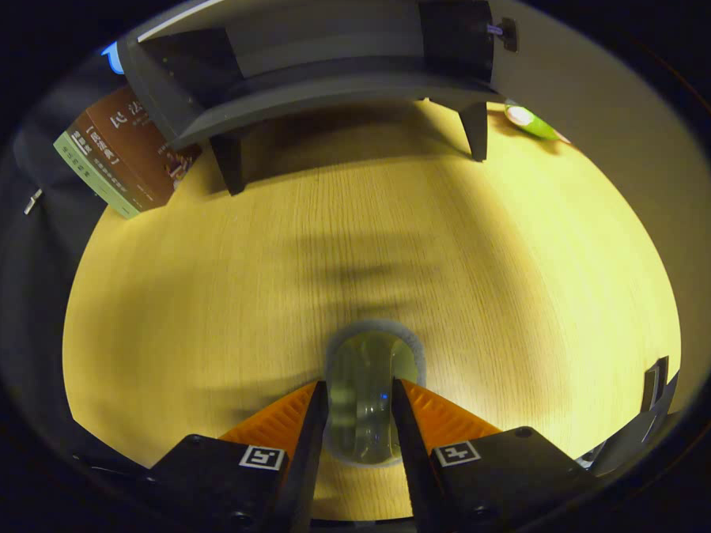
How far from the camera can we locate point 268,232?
9.71 inches

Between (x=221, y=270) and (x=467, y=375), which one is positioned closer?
(x=467, y=375)

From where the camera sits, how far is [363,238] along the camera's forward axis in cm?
23.1

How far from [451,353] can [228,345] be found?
0.180 meters

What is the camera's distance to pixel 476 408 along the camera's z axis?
14.7 cm

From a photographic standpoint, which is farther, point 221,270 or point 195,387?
point 221,270

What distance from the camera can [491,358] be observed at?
16.5 centimetres

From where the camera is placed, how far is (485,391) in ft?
0.500

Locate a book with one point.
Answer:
(118, 159)

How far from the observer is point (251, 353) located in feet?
0.616

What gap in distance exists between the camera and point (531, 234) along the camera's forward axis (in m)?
0.213

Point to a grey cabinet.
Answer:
(319, 69)

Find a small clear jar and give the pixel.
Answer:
(364,395)

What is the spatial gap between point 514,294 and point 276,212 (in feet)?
0.806

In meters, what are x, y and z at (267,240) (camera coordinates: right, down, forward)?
(-0.085, -0.029, 0.242)

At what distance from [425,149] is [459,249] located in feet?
0.562

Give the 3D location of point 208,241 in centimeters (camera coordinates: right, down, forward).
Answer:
(-16.2, -3.3, 25.3)

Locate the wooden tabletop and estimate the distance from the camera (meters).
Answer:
[399,242], 0.225 meters

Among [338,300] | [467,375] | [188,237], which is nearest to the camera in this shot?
[467,375]

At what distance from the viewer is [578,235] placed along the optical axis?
0.675ft

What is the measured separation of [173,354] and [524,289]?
0.329 meters
